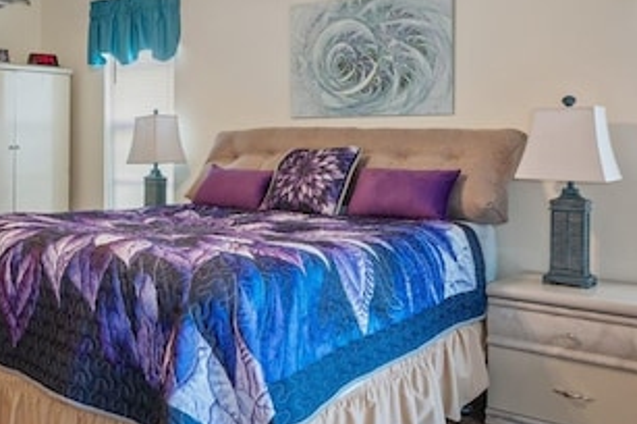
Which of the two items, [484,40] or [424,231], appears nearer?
[424,231]

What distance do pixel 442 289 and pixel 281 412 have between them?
1.16 meters

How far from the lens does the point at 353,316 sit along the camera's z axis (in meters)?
2.29

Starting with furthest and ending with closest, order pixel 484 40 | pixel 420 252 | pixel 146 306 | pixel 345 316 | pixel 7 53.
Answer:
pixel 7 53 → pixel 484 40 → pixel 420 252 → pixel 345 316 → pixel 146 306

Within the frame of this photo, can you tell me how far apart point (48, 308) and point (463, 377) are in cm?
171

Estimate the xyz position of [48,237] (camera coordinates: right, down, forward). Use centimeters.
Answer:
(-87, 9, 223)

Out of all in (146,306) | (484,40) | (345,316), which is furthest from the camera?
(484,40)

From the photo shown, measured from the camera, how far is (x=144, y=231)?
99.1 inches

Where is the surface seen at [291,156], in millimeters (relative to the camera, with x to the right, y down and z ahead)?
(-149, -288, 3754)

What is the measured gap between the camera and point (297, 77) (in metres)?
4.18

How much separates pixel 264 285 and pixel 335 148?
1892 mm

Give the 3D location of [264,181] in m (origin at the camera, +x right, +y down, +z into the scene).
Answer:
(-0.29, -0.16, 3.74)

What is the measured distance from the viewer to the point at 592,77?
341 cm

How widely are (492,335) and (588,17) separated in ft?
4.85

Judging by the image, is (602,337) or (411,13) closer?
(602,337)

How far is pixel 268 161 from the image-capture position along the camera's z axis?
13.2 ft

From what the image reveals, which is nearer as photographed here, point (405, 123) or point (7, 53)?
point (405, 123)

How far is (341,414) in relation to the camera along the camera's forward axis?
2215 millimetres

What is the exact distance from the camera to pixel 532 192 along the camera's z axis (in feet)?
11.8

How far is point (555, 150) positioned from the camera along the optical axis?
10.2ft

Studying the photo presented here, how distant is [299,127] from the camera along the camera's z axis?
4.11 metres

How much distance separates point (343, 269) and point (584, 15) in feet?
6.23

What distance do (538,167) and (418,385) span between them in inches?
41.5
